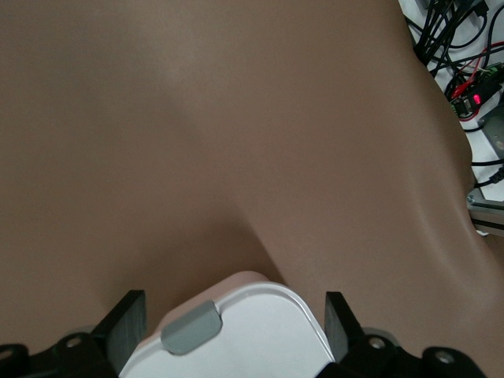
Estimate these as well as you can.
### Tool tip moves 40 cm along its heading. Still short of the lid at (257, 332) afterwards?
no

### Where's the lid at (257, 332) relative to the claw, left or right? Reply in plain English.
Compared with the jaws, the lid at (257, 332) is off to the right.

